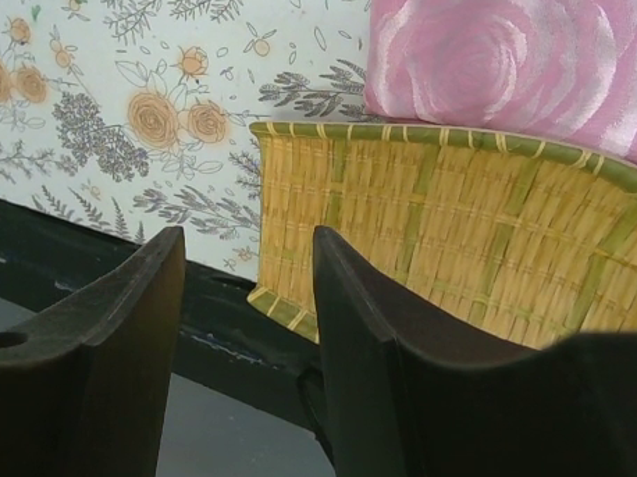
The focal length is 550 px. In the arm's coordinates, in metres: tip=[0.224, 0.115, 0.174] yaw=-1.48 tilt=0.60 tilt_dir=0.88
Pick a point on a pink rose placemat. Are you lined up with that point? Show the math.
Pink rose placemat: pixel (534, 11)
Spot straight below the gripper: (375, 93)
Error right in the image ~ 0.060 m
Error up in the image ~ 0.041 m
Image right, in the arm's axes = (cos(yaw), sin(yaw)) = (cos(-1.48), sin(-1.48)) = (0.091, -0.996)
Image up, in the arm's axes = (-sin(yaw), cos(yaw)) = (0.996, 0.091)
Move = error right * image right + error up * image up = 0.060 * (0.091, -0.996) + 0.041 * (0.996, 0.091) = (0.046, -0.056) m
New position = tip + move = (0.224, 0.115) + (0.046, -0.056) = (0.270, 0.059) m
Length of the move = sqrt(0.046**2 + (-0.056)**2) = 0.072 m
Lined up (within 0.02 m)? 0.072 >= 0.02, so no
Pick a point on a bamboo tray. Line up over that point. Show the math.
Bamboo tray: pixel (540, 241)
Spot straight below the gripper: (375, 93)
Error right in the image ~ 0.086 m
Error up in the image ~ -0.072 m
Image right, in the arm's axes = (cos(yaw), sin(yaw)) = (cos(-1.48), sin(-1.48)) = (0.091, -0.996)
Image up, in the arm's axes = (-sin(yaw), cos(yaw)) = (0.996, 0.091)
Move = error right * image right + error up * image up = 0.086 * (0.091, -0.996) + (-0.072) * (0.996, 0.091) = (-0.064, -0.092) m
New position = tip + move = (0.224, 0.115) + (-0.064, -0.092) = (0.160, 0.023) m
Length of the move = sqrt((-0.064)**2 + (-0.092)**2) = 0.112 m
Lined up before moving (within 0.02 m)? 0.112 >= 0.02, so no
